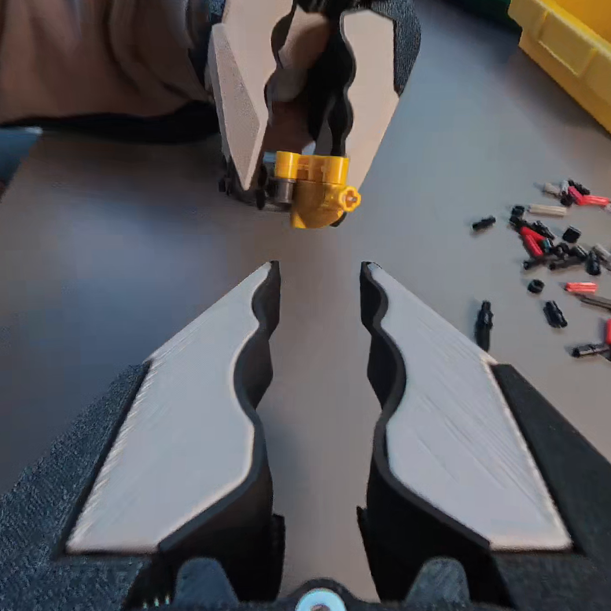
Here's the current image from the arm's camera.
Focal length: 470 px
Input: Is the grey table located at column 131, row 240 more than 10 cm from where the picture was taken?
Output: Yes
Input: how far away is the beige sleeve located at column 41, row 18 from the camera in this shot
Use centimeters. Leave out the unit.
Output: 28.0
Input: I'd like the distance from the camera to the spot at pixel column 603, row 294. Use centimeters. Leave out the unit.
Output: 24.6
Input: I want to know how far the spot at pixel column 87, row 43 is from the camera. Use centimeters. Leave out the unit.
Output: 29.0
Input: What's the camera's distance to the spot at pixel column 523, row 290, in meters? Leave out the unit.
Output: 0.247
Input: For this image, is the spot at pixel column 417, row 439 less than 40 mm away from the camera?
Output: No
